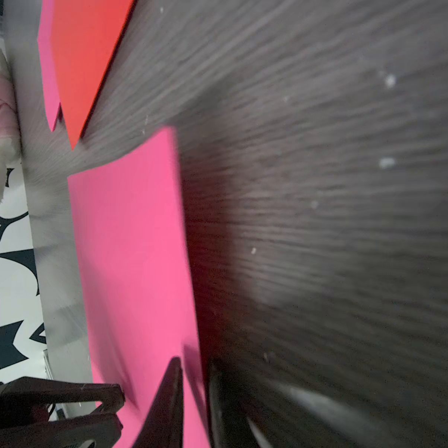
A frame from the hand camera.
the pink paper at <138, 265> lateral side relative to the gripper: left
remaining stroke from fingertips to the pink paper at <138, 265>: 0.044 meters
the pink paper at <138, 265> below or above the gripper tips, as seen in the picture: above
